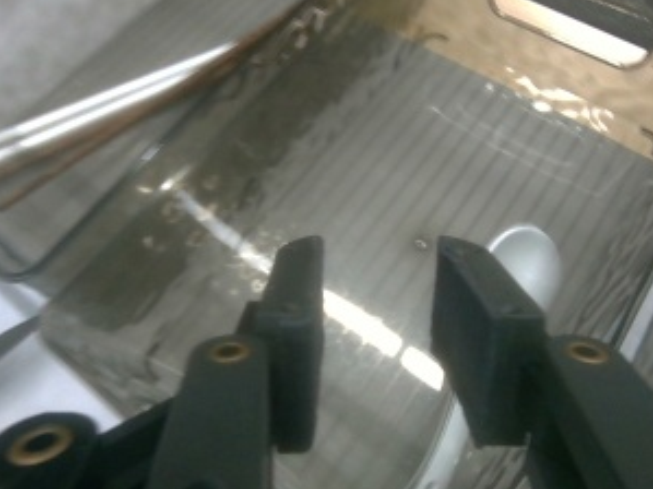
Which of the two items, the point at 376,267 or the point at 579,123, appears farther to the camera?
the point at 579,123

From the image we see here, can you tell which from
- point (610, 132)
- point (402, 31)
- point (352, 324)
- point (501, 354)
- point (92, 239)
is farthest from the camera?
point (402, 31)

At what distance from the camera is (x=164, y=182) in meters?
0.261

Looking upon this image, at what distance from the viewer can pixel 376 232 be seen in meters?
0.240

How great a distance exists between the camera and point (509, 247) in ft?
0.692

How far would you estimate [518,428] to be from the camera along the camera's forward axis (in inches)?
2.98

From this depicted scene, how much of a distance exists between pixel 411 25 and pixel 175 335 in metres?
0.224

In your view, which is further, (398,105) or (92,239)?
(398,105)

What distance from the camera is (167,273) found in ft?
0.784

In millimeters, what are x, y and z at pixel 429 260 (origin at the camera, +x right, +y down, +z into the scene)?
(50, 8, 232)

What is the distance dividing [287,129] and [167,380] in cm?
14.6

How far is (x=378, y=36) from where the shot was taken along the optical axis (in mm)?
289

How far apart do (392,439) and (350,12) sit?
25.2 cm

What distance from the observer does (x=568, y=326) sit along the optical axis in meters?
0.213

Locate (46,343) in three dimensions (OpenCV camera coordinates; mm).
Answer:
(-88, 31, 151)

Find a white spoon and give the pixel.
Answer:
(516, 267)

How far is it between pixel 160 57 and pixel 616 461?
12.53 inches

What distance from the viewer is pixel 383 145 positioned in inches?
10.25
